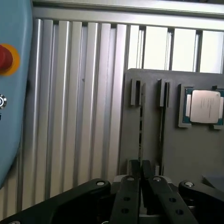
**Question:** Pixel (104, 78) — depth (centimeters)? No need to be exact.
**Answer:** About 26cm.

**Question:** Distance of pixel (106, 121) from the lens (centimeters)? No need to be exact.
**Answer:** About 26cm.

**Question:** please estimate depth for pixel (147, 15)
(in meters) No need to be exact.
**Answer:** About 0.25m.

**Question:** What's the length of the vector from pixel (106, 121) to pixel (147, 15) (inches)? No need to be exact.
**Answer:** About 6in.

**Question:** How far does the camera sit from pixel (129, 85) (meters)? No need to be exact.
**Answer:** About 0.25m.

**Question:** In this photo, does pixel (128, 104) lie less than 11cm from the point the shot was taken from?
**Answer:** No.

